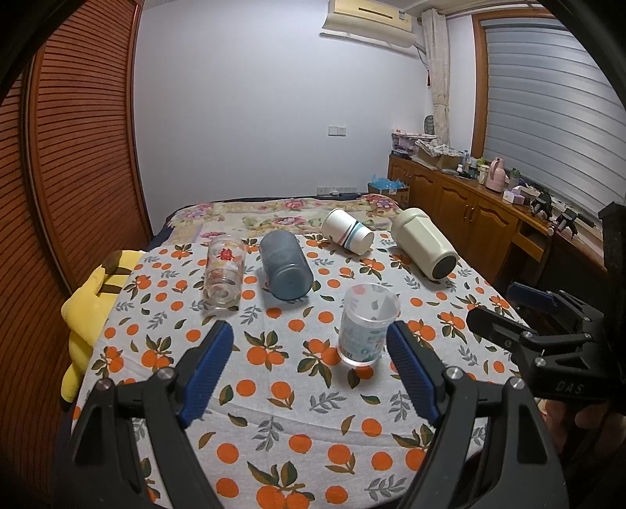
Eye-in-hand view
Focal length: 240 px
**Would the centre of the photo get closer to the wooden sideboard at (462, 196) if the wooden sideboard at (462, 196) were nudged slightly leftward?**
yes

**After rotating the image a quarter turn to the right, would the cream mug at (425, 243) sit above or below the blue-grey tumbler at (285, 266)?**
below

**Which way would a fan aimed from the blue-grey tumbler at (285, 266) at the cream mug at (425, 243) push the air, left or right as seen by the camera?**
right

